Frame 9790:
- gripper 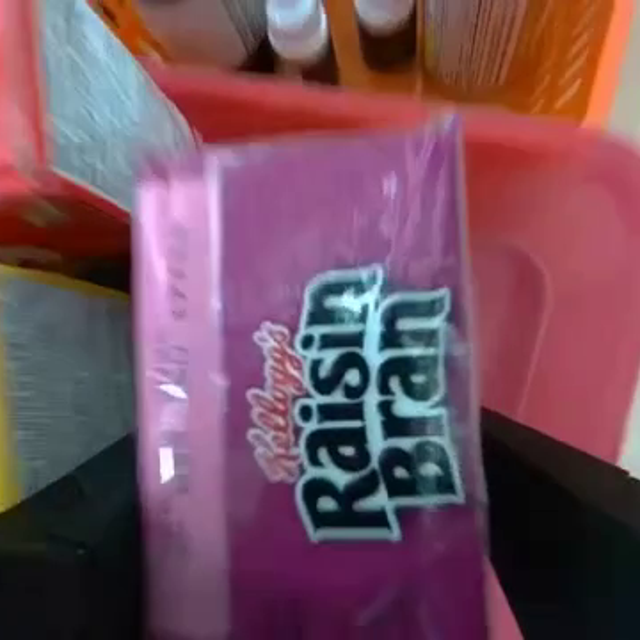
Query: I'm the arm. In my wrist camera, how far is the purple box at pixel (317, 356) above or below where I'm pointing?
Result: Up by 3 cm
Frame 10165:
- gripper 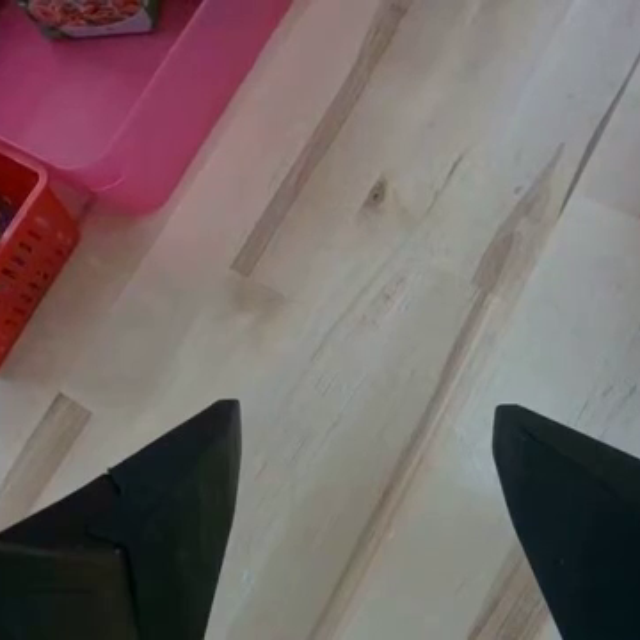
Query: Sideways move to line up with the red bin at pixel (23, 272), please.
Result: Left by 15 cm
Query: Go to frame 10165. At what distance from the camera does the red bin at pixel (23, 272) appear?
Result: 28 cm
